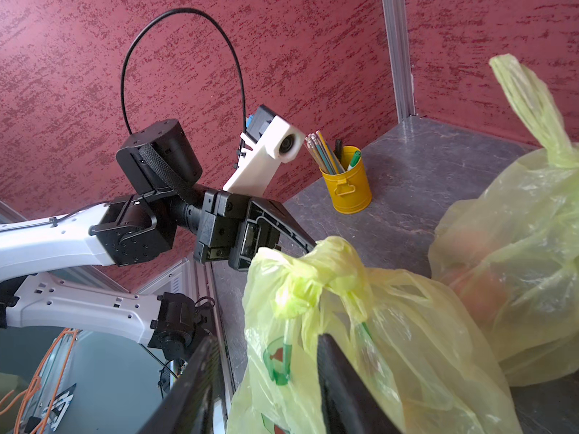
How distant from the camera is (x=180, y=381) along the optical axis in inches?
2.69

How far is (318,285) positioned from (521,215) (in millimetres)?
260

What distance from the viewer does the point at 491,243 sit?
298 mm

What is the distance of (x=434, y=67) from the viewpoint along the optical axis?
63.5 centimetres

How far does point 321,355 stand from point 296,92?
25.10 inches

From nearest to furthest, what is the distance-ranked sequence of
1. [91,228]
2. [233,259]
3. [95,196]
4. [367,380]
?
[367,380] < [233,259] < [91,228] < [95,196]

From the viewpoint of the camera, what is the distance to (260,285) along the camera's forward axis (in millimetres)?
152

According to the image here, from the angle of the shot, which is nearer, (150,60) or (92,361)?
(150,60)

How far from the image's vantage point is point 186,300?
445 millimetres

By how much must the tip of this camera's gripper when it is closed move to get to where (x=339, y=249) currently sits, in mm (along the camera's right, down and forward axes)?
(40, -31, 60)

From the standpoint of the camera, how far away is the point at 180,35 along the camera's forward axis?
473mm

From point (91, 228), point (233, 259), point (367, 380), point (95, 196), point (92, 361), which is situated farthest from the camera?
point (92, 361)

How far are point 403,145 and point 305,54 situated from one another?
33.7 centimetres

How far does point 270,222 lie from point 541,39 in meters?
0.558

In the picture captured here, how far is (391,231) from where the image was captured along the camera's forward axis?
52.2cm

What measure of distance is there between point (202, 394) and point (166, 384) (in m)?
0.539

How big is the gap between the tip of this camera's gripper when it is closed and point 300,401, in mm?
62

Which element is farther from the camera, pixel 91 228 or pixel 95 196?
pixel 95 196

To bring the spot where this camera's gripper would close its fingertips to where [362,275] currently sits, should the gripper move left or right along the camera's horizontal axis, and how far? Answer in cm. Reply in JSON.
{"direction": "right", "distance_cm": 5.6}

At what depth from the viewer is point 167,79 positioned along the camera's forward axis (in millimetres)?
500

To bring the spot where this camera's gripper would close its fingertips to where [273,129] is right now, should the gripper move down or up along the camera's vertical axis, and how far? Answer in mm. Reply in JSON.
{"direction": "up", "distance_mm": 122}

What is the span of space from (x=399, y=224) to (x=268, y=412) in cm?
45.6

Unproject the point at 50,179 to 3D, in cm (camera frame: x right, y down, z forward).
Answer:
(-54.7, -8.0, 49.8)

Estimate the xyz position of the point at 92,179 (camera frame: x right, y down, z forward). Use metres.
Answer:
(-0.473, -0.084, 0.532)

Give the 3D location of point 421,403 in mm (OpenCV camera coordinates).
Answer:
(93, 125, 189)

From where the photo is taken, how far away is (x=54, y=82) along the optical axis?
426mm
